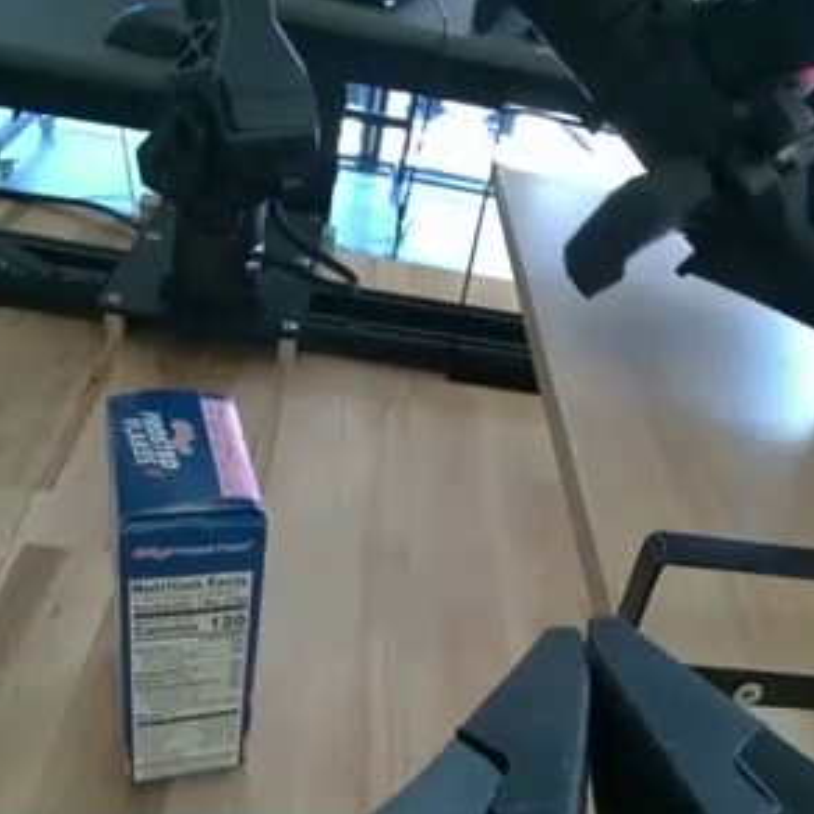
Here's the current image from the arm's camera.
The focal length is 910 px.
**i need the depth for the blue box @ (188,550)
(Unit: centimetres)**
I'd estimate 26.8cm.

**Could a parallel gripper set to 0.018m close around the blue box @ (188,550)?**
No.

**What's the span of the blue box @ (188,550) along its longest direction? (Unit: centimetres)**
around 13.6cm

